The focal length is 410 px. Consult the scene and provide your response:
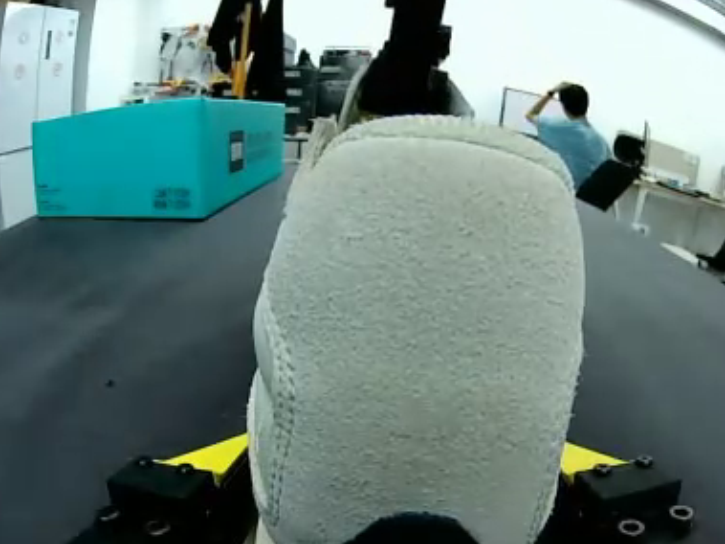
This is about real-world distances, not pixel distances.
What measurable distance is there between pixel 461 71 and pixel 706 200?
8.013 feet

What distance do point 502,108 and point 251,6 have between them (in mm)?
1984

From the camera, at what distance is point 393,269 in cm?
6.0

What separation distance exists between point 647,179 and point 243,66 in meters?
3.12

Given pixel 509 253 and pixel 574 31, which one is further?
pixel 574 31

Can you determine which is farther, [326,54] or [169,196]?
[326,54]

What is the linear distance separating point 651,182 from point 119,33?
4611mm

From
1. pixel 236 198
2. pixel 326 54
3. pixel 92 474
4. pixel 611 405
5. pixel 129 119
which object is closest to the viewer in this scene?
pixel 92 474

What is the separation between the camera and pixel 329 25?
2.76 m

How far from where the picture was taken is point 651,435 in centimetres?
14.9

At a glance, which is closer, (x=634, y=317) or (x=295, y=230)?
(x=295, y=230)

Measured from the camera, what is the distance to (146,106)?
388 millimetres

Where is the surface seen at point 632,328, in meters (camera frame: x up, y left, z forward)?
(-0.042, -0.203, 0.254)

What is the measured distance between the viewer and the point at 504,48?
8.881 ft

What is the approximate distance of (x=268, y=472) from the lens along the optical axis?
0.204 ft

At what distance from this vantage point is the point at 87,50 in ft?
7.65

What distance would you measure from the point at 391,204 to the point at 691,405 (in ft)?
0.75

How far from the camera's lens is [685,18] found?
88.77 inches

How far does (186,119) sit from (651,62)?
3.85 metres

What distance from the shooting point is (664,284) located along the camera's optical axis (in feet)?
1.16

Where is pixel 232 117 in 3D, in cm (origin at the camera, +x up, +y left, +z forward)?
(20.0, 17.1, 48.2)

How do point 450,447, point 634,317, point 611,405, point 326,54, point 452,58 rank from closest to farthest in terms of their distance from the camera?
point 450,447 → point 611,405 → point 634,317 → point 326,54 → point 452,58

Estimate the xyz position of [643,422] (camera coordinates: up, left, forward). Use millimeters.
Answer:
(-76, -142, 159)
